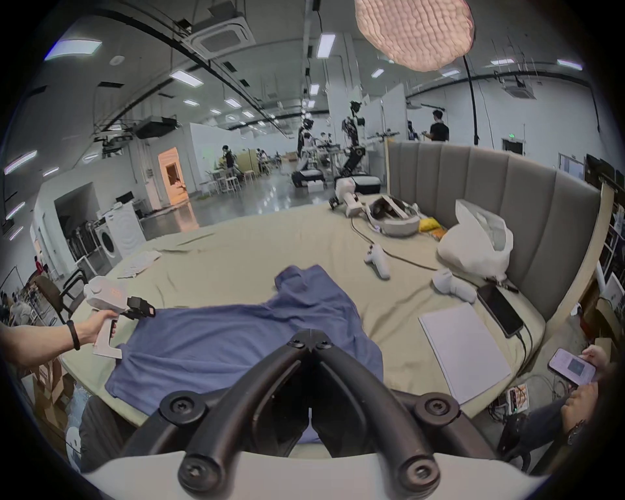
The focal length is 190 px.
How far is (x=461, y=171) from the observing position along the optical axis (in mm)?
478

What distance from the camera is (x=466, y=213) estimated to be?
45.4cm

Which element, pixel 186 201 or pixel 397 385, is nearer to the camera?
pixel 397 385

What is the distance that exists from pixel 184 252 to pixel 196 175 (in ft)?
23.188

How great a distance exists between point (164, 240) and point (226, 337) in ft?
3.602

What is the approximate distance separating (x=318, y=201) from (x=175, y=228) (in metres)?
2.946

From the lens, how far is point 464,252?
416mm

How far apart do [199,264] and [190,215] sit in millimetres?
4027

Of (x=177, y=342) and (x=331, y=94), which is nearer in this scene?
(x=177, y=342)

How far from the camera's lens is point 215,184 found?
5595mm

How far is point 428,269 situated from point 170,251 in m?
1.156

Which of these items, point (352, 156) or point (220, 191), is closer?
point (352, 156)

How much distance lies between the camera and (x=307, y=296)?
1.441 ft

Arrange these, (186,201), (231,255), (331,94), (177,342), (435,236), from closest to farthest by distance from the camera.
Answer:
(177,342)
(435,236)
(231,255)
(331,94)
(186,201)

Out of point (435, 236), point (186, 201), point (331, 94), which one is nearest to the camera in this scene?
point (435, 236)

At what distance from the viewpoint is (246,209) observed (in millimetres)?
3197

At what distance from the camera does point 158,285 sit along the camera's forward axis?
1.801ft

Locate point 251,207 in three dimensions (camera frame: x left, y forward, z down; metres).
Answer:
(1.140, 3.281, -0.806)

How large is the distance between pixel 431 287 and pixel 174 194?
8.709 m

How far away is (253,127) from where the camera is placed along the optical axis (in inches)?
256.76

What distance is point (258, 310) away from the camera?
0.420 m

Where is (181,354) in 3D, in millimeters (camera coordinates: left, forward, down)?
(301, 308, 238)

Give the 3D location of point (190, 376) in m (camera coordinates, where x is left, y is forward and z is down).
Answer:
(0.250, 0.264, 0.259)
